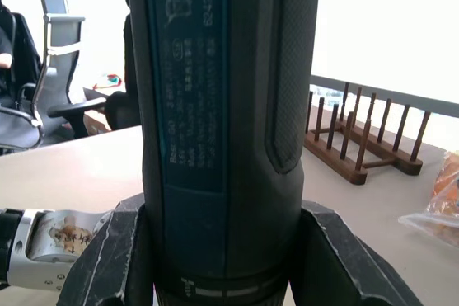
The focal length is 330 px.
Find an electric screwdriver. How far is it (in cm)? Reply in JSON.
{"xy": [240, 163], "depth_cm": 6.1}
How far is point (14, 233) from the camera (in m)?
0.242
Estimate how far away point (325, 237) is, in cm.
6.8
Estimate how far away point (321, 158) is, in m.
0.566
